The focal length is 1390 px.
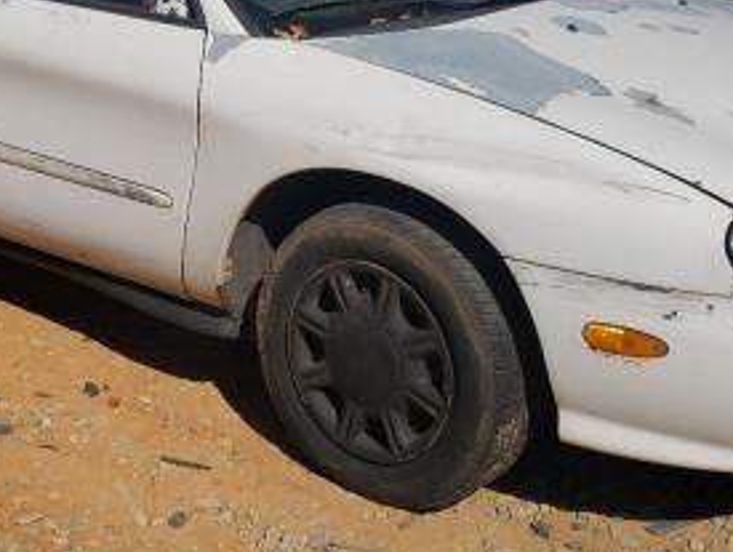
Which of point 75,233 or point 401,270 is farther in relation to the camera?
point 75,233

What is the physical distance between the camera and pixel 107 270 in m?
3.56

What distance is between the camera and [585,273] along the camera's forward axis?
2.78 meters

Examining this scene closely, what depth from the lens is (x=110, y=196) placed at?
342 cm

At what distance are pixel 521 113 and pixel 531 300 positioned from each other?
1.28 feet

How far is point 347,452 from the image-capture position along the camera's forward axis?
3202mm

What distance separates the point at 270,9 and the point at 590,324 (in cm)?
111

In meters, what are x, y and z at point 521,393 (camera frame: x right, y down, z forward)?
(0.32, 0.24, 2.96)

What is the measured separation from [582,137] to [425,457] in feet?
2.54

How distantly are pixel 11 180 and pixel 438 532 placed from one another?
1446mm

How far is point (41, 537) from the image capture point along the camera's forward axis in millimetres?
3027

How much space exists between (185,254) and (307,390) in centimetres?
44

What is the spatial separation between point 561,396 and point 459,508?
1.51ft

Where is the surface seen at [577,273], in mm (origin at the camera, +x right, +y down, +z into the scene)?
(417, -7, 2792)

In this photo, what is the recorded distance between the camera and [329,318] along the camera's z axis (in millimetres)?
3136

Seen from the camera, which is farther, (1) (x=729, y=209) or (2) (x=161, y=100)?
(2) (x=161, y=100)

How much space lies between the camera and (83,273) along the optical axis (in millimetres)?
3638

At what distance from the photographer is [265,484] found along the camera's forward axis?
3285 millimetres

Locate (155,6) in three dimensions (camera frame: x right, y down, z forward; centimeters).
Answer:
(-52, -66, 336)

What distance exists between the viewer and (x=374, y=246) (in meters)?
3.01
